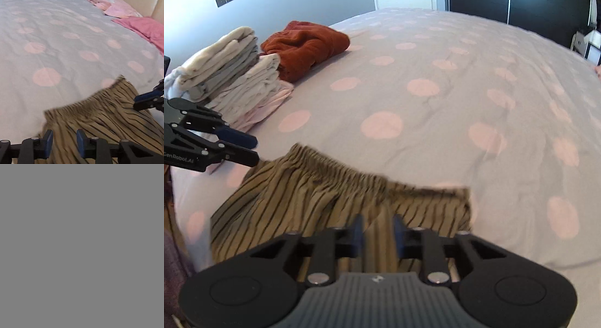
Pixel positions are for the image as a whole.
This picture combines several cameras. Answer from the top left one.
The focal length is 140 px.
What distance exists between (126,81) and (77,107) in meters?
0.168

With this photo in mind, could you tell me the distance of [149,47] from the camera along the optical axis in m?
0.694

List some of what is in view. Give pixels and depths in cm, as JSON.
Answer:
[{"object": "bedspread", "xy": [32, 37], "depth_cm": 48.5}]

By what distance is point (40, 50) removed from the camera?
432mm

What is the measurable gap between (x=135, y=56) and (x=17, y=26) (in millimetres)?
532

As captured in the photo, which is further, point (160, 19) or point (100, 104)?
point (160, 19)

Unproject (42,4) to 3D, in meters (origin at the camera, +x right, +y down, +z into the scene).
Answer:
(-0.268, -0.576, 0.869)

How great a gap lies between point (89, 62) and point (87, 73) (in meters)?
0.057

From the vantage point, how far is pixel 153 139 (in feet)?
0.754

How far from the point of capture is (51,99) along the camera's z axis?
0.303 m

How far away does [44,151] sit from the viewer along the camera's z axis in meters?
0.085

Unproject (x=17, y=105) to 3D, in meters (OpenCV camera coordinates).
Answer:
(-0.136, 0.047, 0.270)

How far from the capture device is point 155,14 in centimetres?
100.6

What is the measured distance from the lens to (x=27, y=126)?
0.795 feet

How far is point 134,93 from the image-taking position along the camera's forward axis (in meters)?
0.323

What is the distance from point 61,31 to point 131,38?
1.277ft

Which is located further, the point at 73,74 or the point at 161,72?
the point at 161,72

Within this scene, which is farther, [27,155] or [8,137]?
[8,137]
